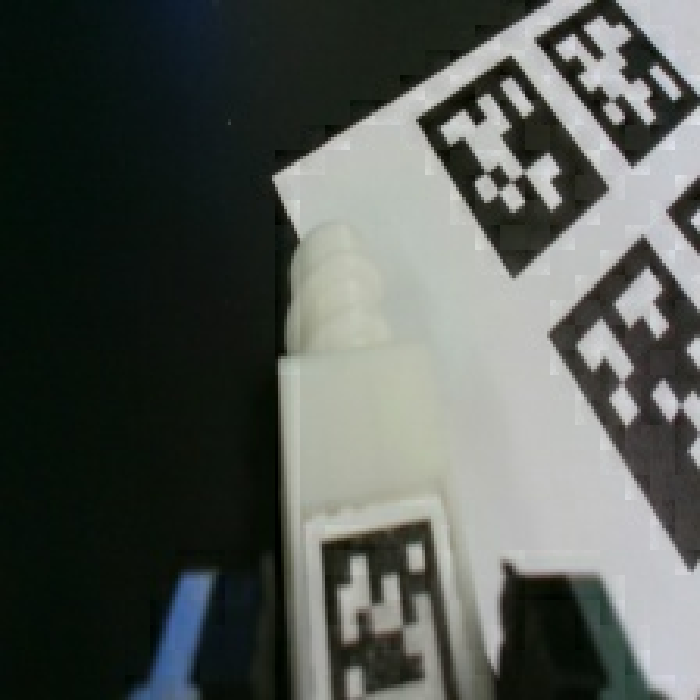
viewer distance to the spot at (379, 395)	9 cm
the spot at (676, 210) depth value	17 cm
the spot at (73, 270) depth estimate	14 cm
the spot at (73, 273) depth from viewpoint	14 cm
